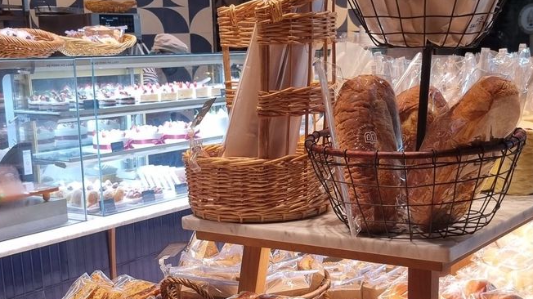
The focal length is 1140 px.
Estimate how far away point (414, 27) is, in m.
1.80
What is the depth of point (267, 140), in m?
2.04
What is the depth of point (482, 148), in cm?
171.6
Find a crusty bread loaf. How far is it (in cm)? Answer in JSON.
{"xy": [371, 136], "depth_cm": 180.4}
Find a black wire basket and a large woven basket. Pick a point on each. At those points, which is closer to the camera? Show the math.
Black wire basket: pixel (417, 186), depth ~ 174.9 cm
Large woven basket: pixel (253, 187), depth ~ 202.4 cm
Depths: 174.9 < 202.4
Answer: black wire basket
